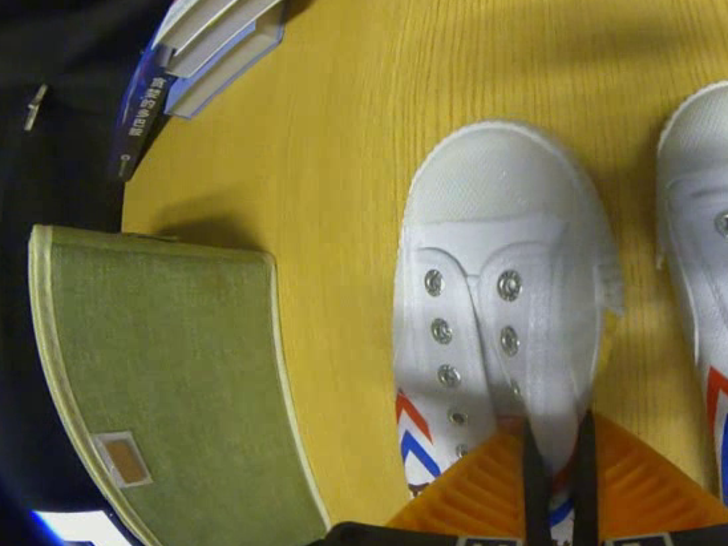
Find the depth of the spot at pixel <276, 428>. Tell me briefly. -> Roughly 30.9 centimeters.
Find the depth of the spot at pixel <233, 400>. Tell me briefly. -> Roughly 28.2 centimeters.
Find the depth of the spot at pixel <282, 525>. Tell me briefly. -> Roughly 29.2 centimeters.
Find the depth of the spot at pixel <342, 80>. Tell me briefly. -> Roughly 28.0 centimeters.
